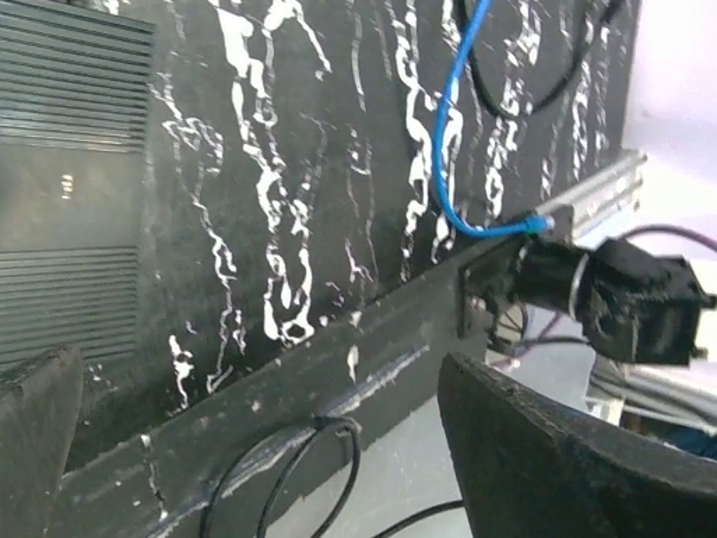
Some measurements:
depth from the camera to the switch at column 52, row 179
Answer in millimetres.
211 mm
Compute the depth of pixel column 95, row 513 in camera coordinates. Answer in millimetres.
292 mm
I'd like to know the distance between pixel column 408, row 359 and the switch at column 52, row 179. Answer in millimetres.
331 mm
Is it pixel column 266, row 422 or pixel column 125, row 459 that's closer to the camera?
pixel column 125, row 459
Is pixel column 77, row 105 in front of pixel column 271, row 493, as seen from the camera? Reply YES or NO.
YES
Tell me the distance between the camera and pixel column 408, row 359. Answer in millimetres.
486 mm
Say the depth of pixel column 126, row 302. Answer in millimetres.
247 mm
